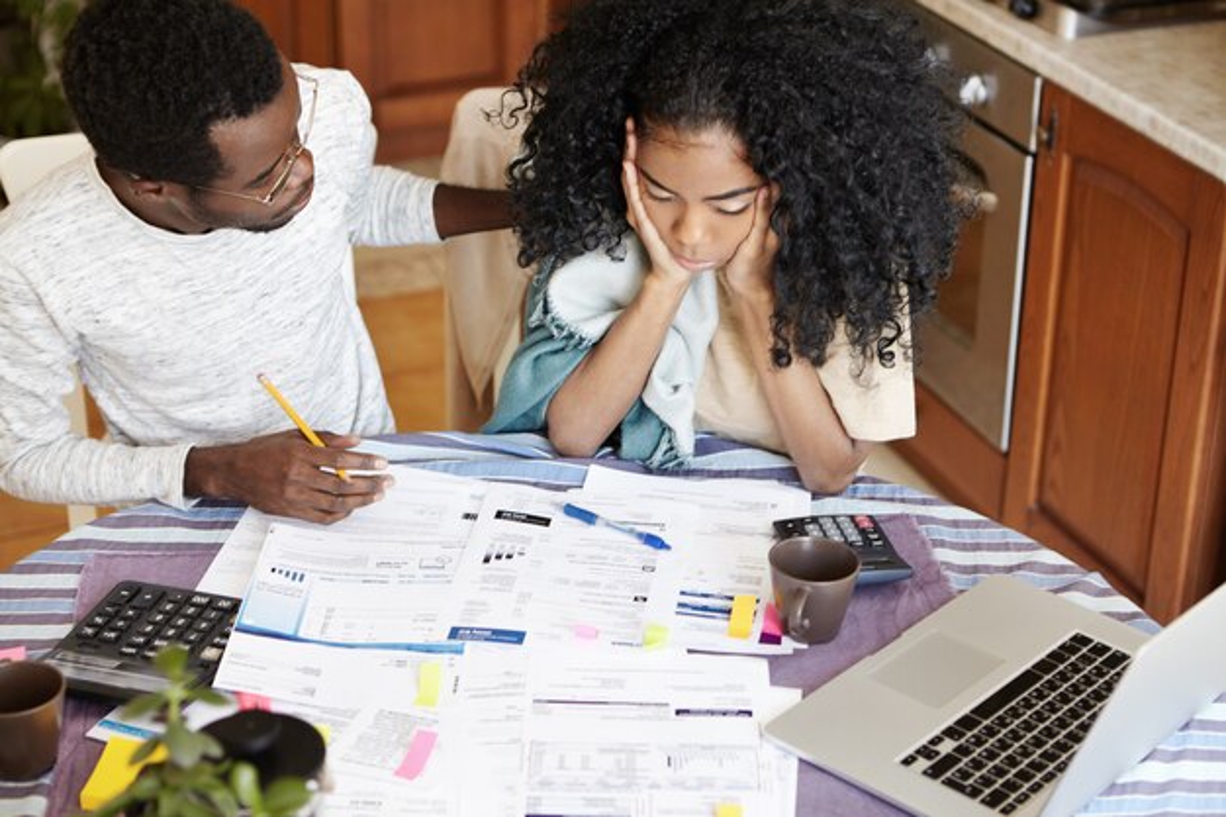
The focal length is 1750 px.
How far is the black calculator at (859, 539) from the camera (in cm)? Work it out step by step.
Opposite edges: (792, 517), (906, 578)
Physical size ≈ 12.0 cm
Size in pixels = √((906 − 792)² + (578 − 517)²) = 129 px
Depth = focal length × physical size ÷ size in pixels = 1750 × 12.0 ÷ 129 = 162.8 cm
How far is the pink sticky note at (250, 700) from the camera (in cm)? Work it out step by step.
Opposite edges: (235, 701), (271, 701)
Physical size ≈ 2.8 cm
Size in pixels = 271 − 235 = 36 px
Depth = focal length × physical size ÷ size in pixels = 1750 × 2.8 ÷ 36 = 136.1 cm
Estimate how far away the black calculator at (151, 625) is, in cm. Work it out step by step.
Opposite edges: (44, 655), (222, 655)
Physical size ≈ 15.2 cm
Size in pixels = 222 − 44 = 178 px
Depth = focal length × physical size ÷ size in pixels = 1750 × 15.2 ÷ 178 = 149.4 cm
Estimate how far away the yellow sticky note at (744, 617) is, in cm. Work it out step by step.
Opposite edges: (746, 594), (738, 639)
Physical size ≈ 4.0 cm
Size in pixels = √((746 − 738)² + (639 − 594)²) = 46 px
Depth = focal length × physical size ÷ size in pixels = 1750 × 4.0 ÷ 46 = 152.2 cm
